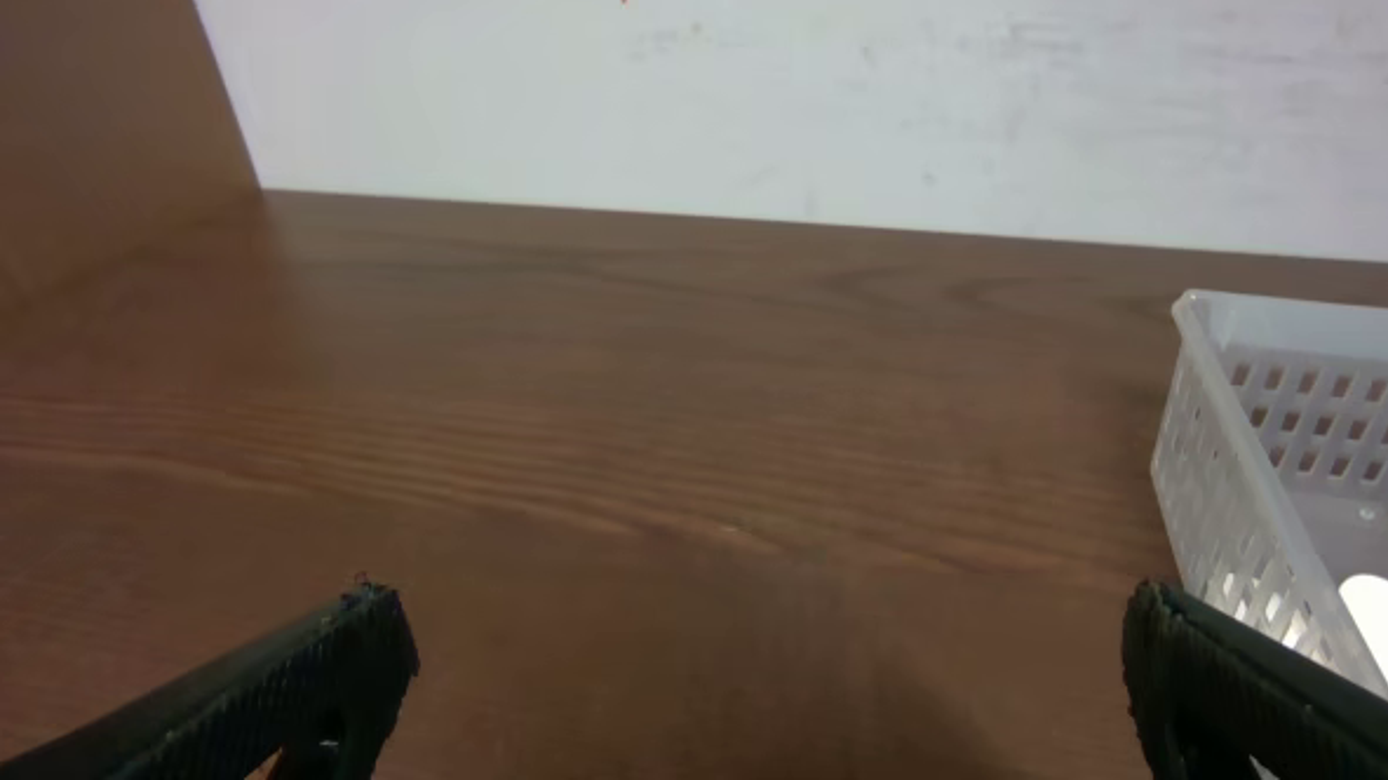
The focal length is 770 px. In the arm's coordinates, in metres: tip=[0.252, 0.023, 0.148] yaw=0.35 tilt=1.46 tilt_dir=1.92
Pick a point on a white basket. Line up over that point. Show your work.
White basket: at (1328, 454)
Spot straight below the gripper: below the image
Error right in the image ≈ 0.260 m
Error up in the image ≈ 0.201 m
Image right, in the arm's axes = (cos(yaw), sin(yaw)) = (cos(0.35), sin(0.35)) = (0.939, 0.343)
Image up, in the arm's axes = (-sin(yaw), cos(yaw)) = (-0.343, 0.939)
Move = error right × image right + error up × image up = 0.260 × (0.939, 0.343) + 0.201 × (-0.343, 0.939) = (0.175, 0.278) m
Target = tip + move = (0.252, 0.023) + (0.175, 0.278) = (0.427, 0.301) m
Distance to move = √(0.175² + 0.278²) = 0.328 m
Already lined up (within 0.02 m)? 0.328 ≥ 0.02, so no
